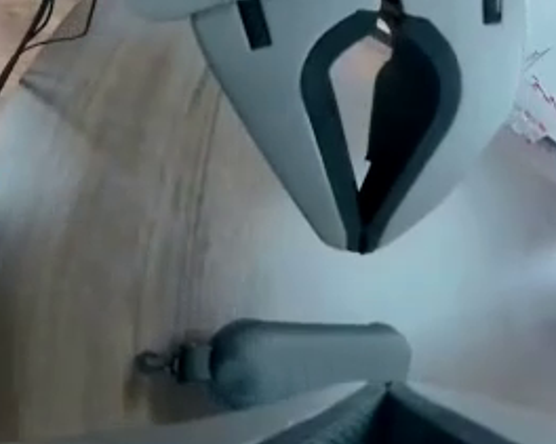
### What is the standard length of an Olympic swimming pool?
An Olympic swimming pool is 50 metres long.

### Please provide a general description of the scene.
The photo looks at a pale, wood-grained surface from a wrist or hand-held camera. A light grey gripper part with a dark, teardrop-shaped opening extends from the top, and another part of similar colour is visible at the bottom edge. A grey, elongated object with a small fitting at its left end lies on the surface between them.

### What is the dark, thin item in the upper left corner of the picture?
Dark cables or wires.

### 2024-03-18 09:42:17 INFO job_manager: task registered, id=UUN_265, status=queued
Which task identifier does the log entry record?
UUN_265

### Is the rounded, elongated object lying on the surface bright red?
No, it is grey.

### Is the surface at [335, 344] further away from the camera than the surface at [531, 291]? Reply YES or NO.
NO

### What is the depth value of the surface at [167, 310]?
about 253 millimeters

